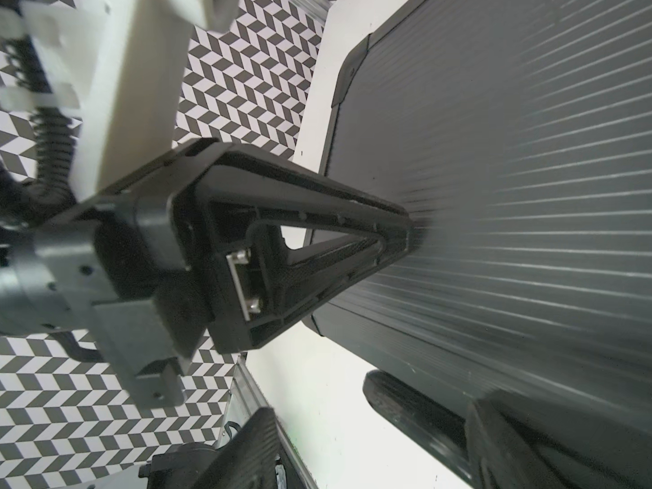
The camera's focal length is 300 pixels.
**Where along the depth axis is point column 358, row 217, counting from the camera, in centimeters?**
11.8 centimeters

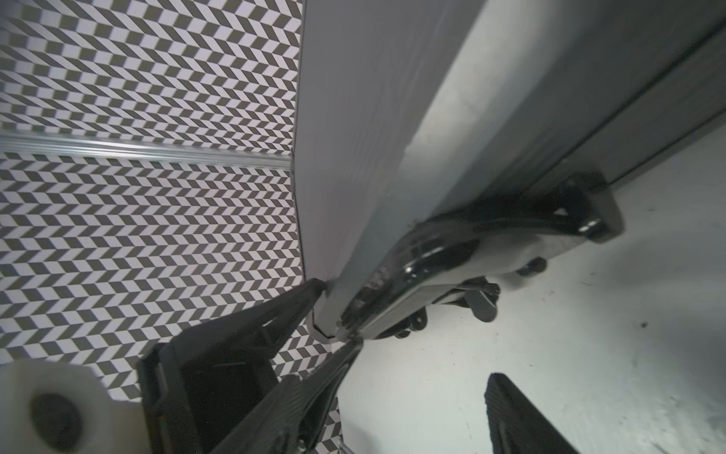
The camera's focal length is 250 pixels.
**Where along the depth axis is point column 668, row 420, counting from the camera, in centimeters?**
10.7 centimeters

